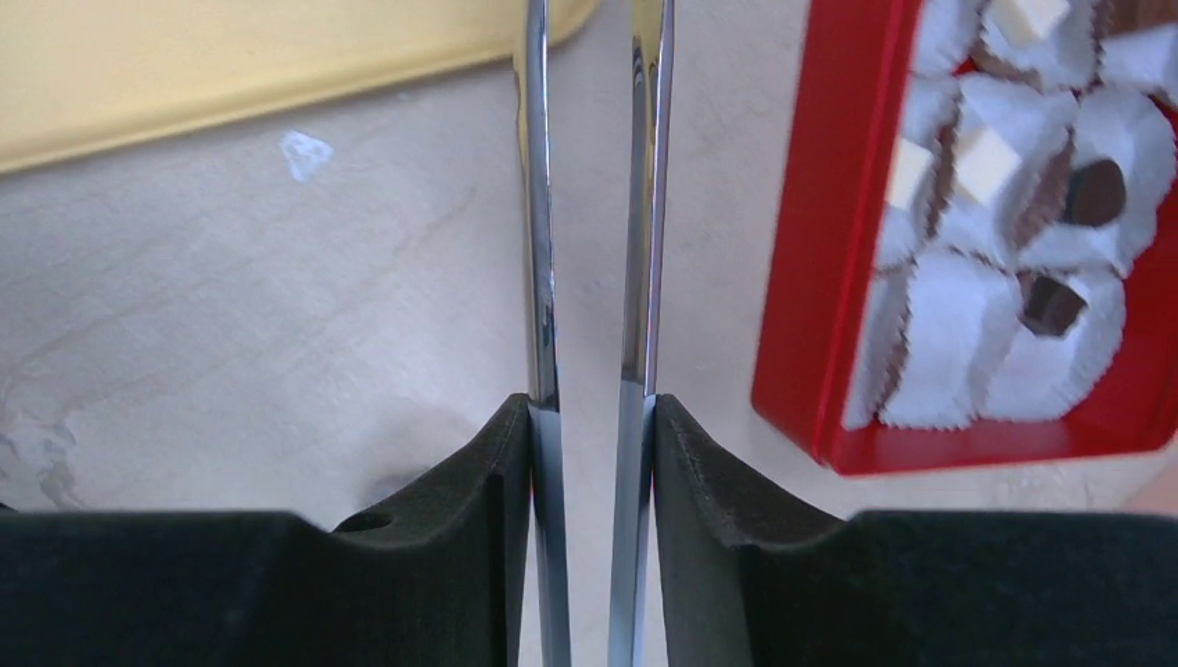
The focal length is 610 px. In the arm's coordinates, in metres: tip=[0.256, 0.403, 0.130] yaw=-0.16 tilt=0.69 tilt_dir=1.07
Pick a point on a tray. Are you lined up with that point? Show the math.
Tray: pixel (124, 70)
Spot straight below the gripper: (525, 313)
Gap right in the image: about -0.131 m
Gap up in the image: about 0.091 m
Image right, in the arm's axes = (cos(yaw), sin(yaw)) = (cos(-0.16), sin(-0.16)) = (0.987, -0.159)
Image up, in the arm's axes = (-sin(yaw), cos(yaw)) = (0.159, 0.987)
Move = gap right * image right + gap up * image up = -0.131 * (0.987, -0.159) + 0.091 * (0.159, 0.987) = (-0.115, 0.111) m
Goal = tip + move = (0.256, 0.403) + (-0.115, 0.111) = (0.141, 0.514) m
Length of the move = sqrt((-0.115)^2 + 0.111^2) = 0.160 m
Lined up (within 0.02 m)? 0.160 >= 0.02, so no
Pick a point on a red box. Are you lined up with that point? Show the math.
Red box: pixel (1123, 423)
Spot straight below the gripper: (525, 313)
Gap right in the image: about 0.303 m
Gap up in the image: about -0.067 m
Image right, in the arm's axes = (cos(yaw), sin(yaw)) = (cos(-0.16), sin(-0.16)) = (0.987, -0.159)
Image up, in the arm's axes = (-sin(yaw), cos(yaw)) = (0.159, 0.987)
Move = gap right * image right + gap up * image up = 0.303 * (0.987, -0.159) + (-0.067) * (0.159, 0.987) = (0.288, -0.114) m
Goal = tip + move = (0.256, 0.403) + (0.288, -0.114) = (0.544, 0.289) m
Length of the move = sqrt(0.288^2 + (-0.114)^2) = 0.310 m
Lined up (within 0.02 m)? 0.310 >= 0.02, so no
